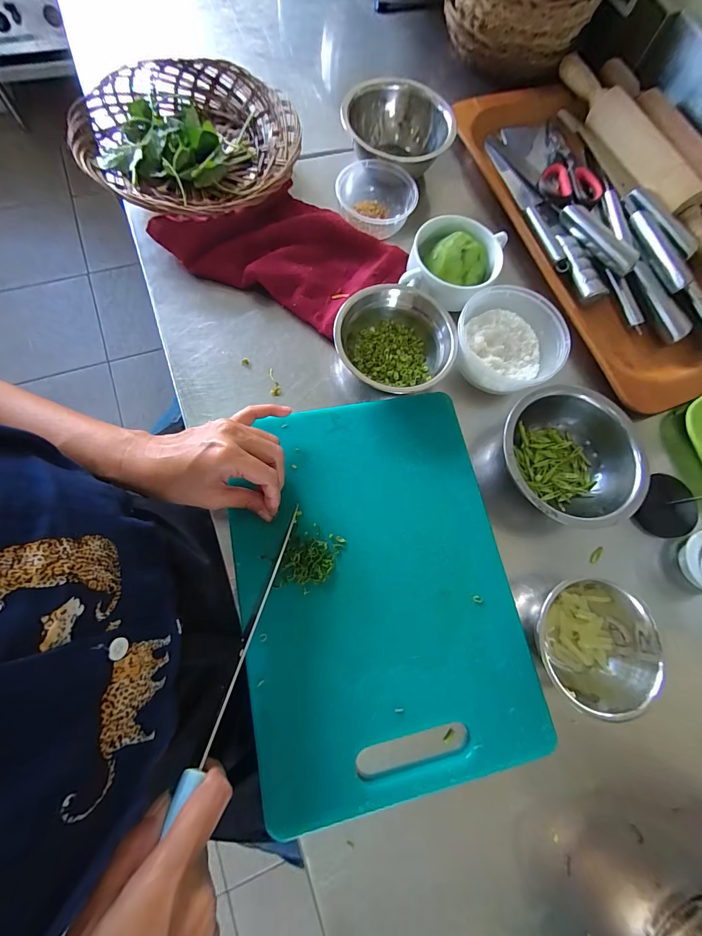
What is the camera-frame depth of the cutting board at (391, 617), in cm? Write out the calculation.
Edge pixels: (292, 413), (414, 799)
True size across the line of sight ≈ 37.4 cm
Size in the image = sqrt((414 - 292)^2 + (799 - 413)^2) = 405 px
Focal length ≈ 360 px
Distance from the camera = focal length * true size / size in the image = 360 * 37.4 / 405 = 33.2 cm
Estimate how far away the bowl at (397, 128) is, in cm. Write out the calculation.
Edge pixels: (343, 100), (451, 145)
True size across the line of sight ≈ 15.1 cm
Size in the image = sqrt((451 - 343)^2 + (145 - 100)^2) = 117 px
Distance from the camera = focal length * true size / size in the image = 360 * 15.1 / 117 = 46.5 cm
